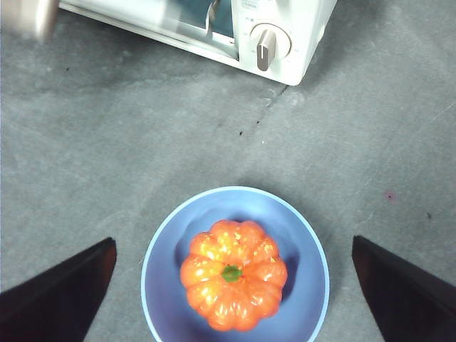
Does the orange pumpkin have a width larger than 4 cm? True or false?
true
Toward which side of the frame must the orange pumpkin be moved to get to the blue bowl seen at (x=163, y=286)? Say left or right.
left
